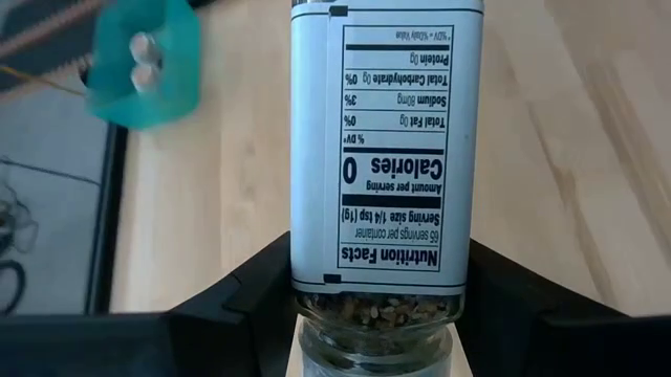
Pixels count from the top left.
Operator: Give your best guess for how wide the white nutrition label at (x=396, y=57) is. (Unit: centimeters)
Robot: 2 cm
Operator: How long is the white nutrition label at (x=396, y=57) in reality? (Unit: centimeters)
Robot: 5 cm
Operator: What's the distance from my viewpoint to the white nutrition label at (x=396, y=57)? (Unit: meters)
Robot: 0.07 m
